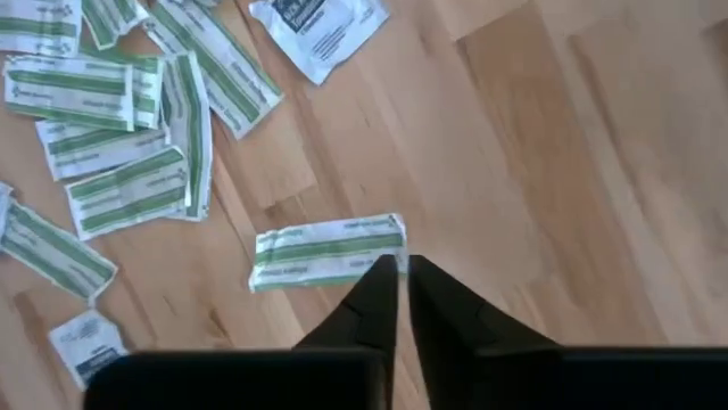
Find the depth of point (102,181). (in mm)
Somewhere near 209 millimetres.

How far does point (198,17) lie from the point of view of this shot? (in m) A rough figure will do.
I'd say 0.19 metres.

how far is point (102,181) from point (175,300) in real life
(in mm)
Just about 80 millimetres.

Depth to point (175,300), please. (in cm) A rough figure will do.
Maybe 21 centimetres.

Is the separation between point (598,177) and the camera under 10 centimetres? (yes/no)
no

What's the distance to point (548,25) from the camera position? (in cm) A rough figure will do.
It's 16 centimetres away.

